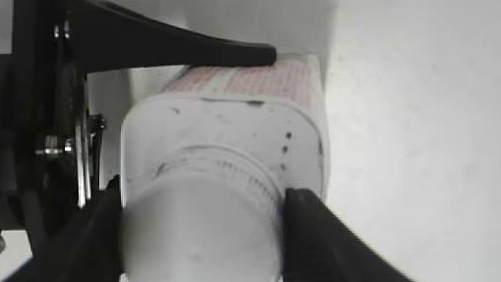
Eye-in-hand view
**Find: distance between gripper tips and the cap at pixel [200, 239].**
roughly 0.7 in

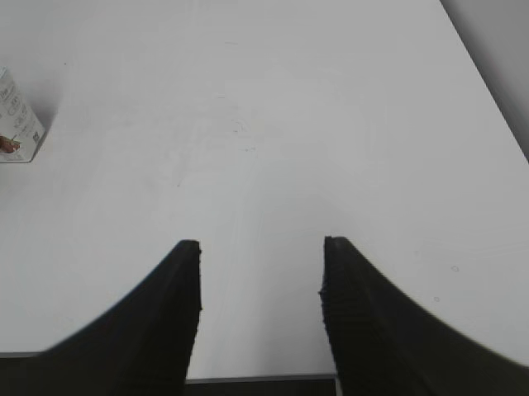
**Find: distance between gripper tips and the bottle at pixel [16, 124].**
roughly 15.9 in

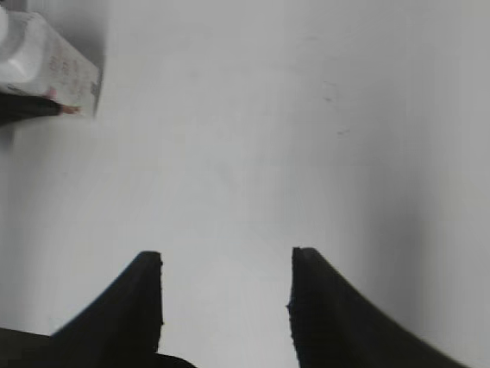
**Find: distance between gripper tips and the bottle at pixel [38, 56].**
roughly 11.0 in

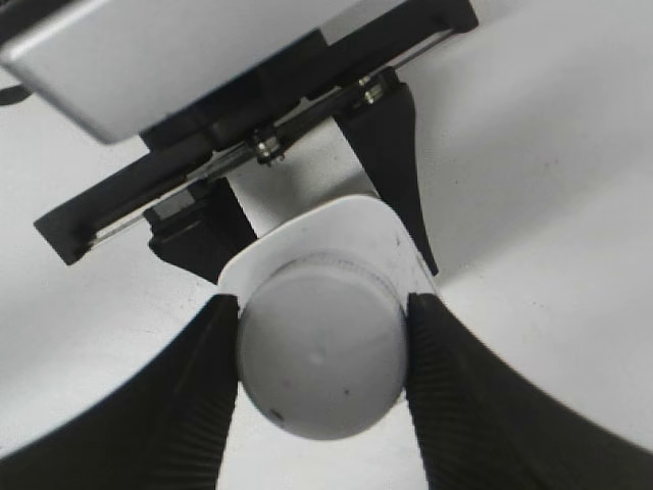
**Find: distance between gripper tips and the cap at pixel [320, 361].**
roughly 0.7 in

